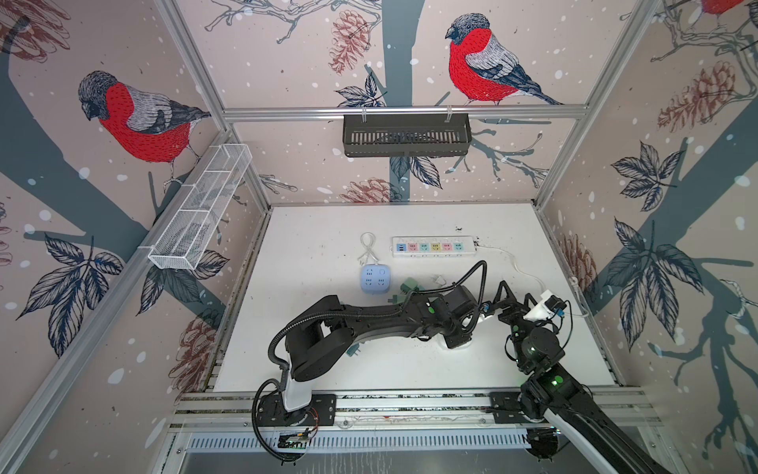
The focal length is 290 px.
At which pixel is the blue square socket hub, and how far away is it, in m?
(375, 278), 0.975 m
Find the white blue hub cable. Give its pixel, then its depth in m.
(367, 239), 1.113 m
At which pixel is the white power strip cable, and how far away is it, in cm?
(522, 273), 101.0 cm
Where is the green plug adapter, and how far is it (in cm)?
(410, 283), 97.9 cm
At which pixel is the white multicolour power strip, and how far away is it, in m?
(402, 246), 1.063 m
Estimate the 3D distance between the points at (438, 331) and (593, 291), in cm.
65.7
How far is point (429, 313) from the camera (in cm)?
60.9
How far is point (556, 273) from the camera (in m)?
1.02
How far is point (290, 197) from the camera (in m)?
1.25
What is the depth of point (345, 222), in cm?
119.6
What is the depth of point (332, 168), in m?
1.14
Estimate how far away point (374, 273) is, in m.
0.98
